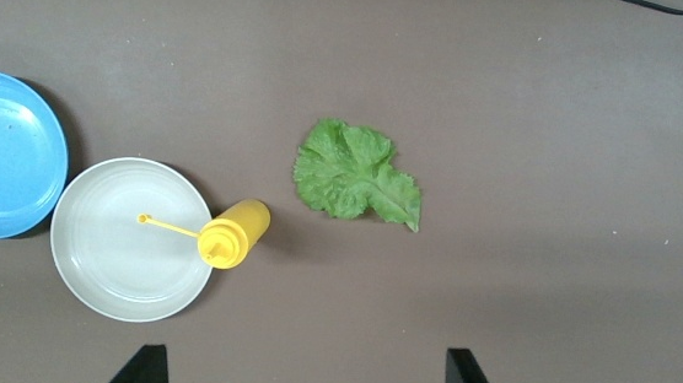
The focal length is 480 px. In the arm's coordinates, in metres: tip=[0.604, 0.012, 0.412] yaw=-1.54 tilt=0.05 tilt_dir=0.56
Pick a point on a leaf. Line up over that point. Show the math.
Leaf: pixel (345, 177)
Going straight down, the gripper lands at: (338, 212)
Error right in the picture ~ 0.009 m
Error up in the picture ~ 0.041 m
Picture right, in the arm's axes = (cos(yaw), sin(yaw)) = (cos(-1.54), sin(-1.54)) = (0.031, -1.000)
Picture up, in the arm's axes = (-sin(yaw), cos(yaw)) = (1.000, 0.031)
Move = error right * picture right + error up * picture up = 0.009 * (0.031, -1.000) + 0.041 * (1.000, 0.031) = (0.041, -0.008) m
Goal = tip + move = (0.604, 0.012) + (0.041, -0.008) = (0.645, 0.004) m
Length of the move = sqrt(0.041**2 + (-0.008)**2) = 0.042 m
Lined up already (within 0.02 m)? 0.042 >= 0.02, so no
